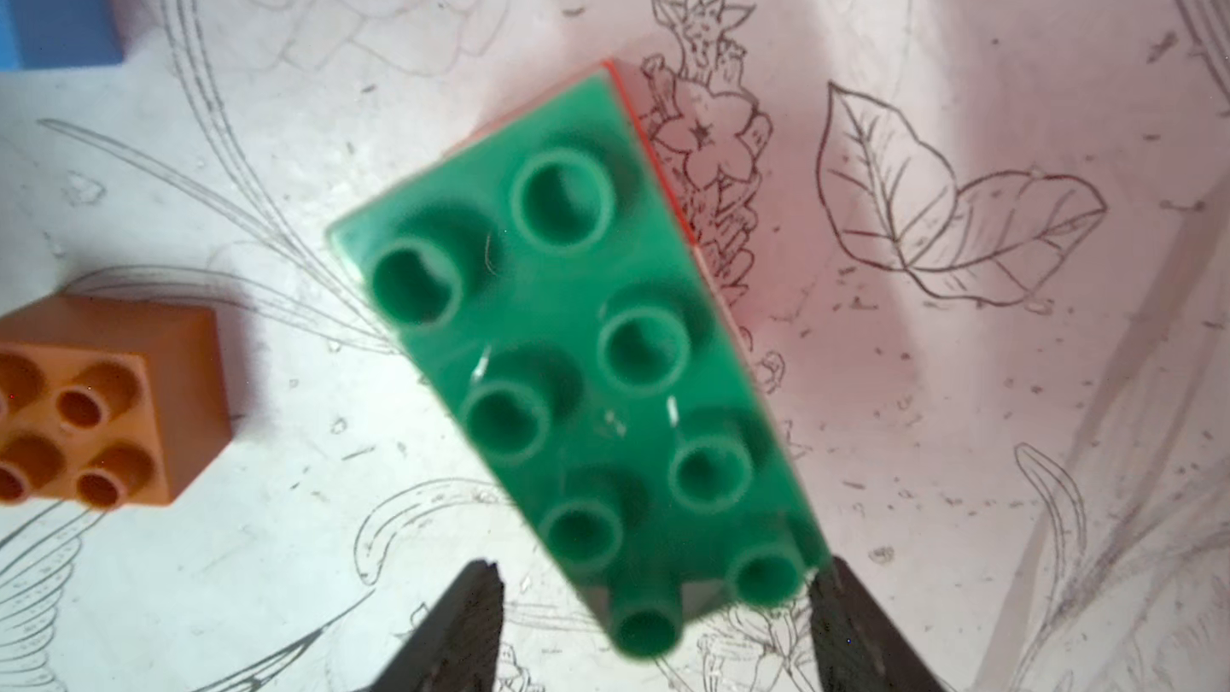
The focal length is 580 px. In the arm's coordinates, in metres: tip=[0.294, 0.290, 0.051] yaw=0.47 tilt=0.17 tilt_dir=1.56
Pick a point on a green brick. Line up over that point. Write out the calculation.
Green brick: at (523, 260)
Going straight down, the gripper lands at: (644, 440)
Offset right in the picture ≈ -0.016 m
Offset up in the picture ≈ 0.062 m
Picture right, in the arm's axes = (cos(yaw), sin(yaw)) = (cos(0.47), sin(0.47)) = (0.892, 0.453)
Picture up, in the arm's axes = (-sin(yaw), cos(yaw)) = (-0.453, 0.892)
Move = offset right × picture right + offset up × picture up = -0.016 × (0.892, 0.453) + 0.062 × (-0.453, 0.892) = (-0.042, 0.048) m
Goal = tip + move = (0.294, 0.290) + (-0.042, 0.048) = (0.252, 0.338) m
Length of the move = √((-0.042)² + 0.048²) = 0.064 m
Lined up before moving (within 0.02 m)? 0.064 ≥ 0.02, so no
